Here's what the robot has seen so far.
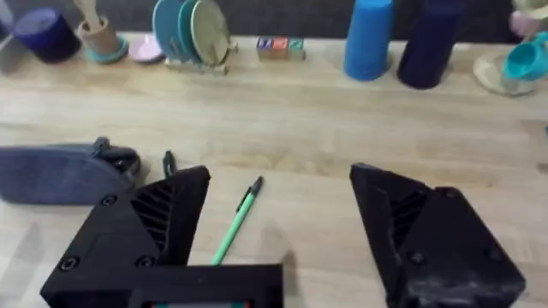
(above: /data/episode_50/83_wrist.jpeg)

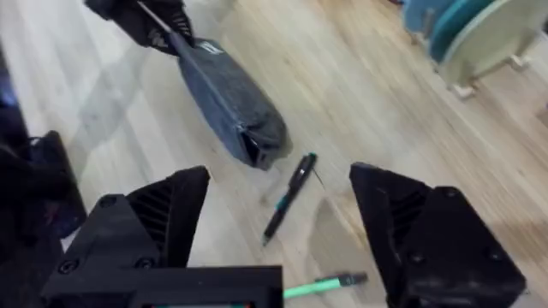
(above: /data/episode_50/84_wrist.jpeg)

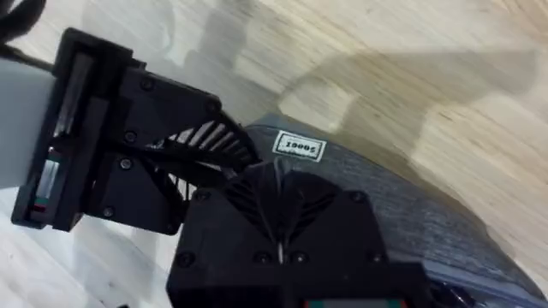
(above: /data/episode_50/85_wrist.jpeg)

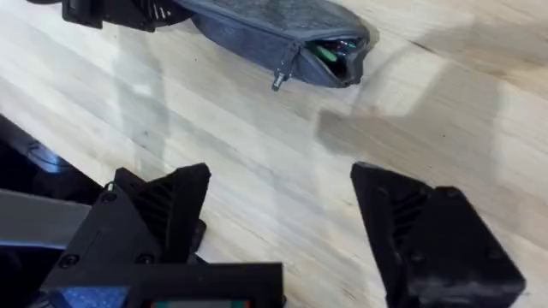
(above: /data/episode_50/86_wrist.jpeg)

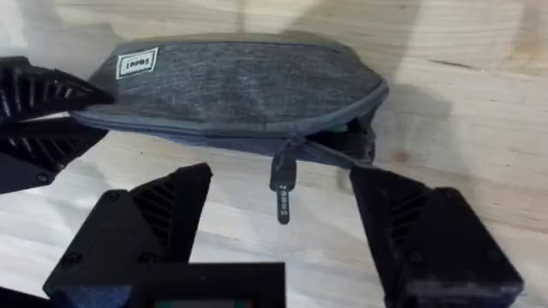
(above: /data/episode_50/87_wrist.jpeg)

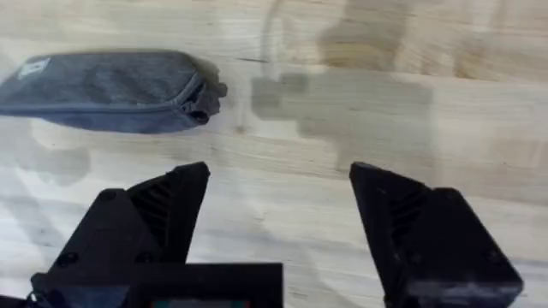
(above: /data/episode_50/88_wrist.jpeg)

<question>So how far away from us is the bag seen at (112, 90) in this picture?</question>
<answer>I'd estimate 30.3 centimeters.</answer>
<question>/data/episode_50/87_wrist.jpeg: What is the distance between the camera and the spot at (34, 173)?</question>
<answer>I'd say 21.3 centimeters.</answer>
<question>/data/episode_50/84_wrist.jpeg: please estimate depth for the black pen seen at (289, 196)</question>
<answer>Maybe 42.2 centimeters.</answer>
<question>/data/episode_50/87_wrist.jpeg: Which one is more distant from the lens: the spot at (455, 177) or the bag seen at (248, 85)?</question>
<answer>Farther: the spot at (455, 177)</answer>
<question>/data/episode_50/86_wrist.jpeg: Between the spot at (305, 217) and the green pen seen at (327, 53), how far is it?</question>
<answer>About 23.5 centimeters.</answer>
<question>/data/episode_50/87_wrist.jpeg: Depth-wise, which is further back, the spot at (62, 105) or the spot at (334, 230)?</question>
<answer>The spot at (334, 230) is further away.</answer>
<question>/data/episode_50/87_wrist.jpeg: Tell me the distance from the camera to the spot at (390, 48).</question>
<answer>24.0 centimeters.</answer>
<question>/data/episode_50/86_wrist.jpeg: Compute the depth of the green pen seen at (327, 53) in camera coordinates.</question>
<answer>The camera is 32.5 centimeters from the green pen seen at (327, 53).</answer>
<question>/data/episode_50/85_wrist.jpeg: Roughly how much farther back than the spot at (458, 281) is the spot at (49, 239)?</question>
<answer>The spot at (49, 239) sits 17.5 centimeters further back.</answer>
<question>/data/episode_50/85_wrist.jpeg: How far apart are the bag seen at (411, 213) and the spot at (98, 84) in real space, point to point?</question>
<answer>The distance is about 19.7 centimeters.</answer>
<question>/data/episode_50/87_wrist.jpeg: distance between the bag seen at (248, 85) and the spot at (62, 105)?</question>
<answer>The distance is about 13.2 centimeters.</answer>
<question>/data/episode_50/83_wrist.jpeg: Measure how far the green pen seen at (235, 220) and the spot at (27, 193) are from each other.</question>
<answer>approx 31.6 centimeters</answer>
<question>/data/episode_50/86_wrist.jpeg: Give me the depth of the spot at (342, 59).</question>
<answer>33.3 centimeters.</answer>
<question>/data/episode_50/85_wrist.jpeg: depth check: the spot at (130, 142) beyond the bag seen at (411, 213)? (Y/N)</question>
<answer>N</answer>
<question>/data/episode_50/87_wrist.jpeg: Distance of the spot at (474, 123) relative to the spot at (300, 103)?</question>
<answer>They're about 15.8 centimeters apart.</answer>
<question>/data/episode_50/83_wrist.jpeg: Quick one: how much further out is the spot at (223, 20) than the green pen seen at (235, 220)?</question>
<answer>Close to 16.8 centimeters.</answer>
